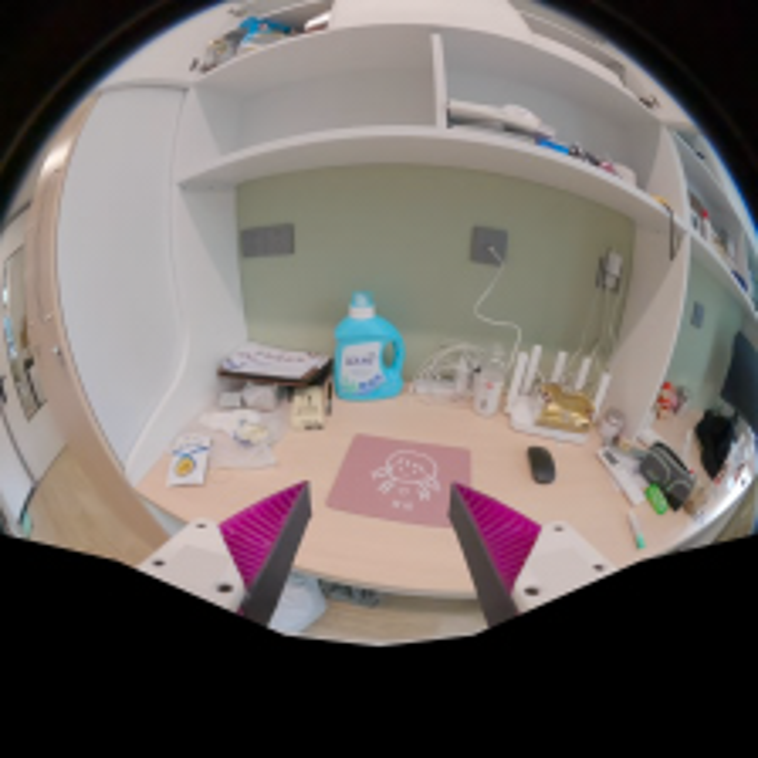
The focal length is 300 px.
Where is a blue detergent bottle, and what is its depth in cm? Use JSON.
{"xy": [360, 373], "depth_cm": 74.0}
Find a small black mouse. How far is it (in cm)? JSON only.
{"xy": [543, 468], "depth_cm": 53.1}
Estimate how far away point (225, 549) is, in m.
0.08
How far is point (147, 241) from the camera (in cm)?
42.1
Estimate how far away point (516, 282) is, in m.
0.68
